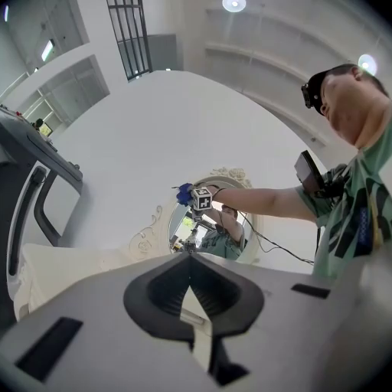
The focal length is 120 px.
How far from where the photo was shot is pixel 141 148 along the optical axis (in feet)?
2.46

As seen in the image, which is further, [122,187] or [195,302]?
[122,187]

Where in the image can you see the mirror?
[206,225]

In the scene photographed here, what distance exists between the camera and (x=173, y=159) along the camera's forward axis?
0.72 meters

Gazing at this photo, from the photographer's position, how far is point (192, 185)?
0.62 metres

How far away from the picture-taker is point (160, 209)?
0.60m

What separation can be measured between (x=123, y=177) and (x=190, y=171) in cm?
43.9

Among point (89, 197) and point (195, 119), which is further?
point (195, 119)

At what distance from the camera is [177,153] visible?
73.7 cm

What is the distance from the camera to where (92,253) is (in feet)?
1.38

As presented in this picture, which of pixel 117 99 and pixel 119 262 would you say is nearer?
pixel 119 262

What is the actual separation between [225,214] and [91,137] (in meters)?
1.44

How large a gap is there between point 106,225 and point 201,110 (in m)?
1.22

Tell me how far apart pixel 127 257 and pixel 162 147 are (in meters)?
0.72

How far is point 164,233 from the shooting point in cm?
55.5

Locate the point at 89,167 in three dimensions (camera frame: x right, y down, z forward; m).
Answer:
(-0.873, -0.239, 0.715)

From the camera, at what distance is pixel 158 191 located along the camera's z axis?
0.64 meters

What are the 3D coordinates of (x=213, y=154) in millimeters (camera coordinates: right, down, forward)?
(118, -282, 753)
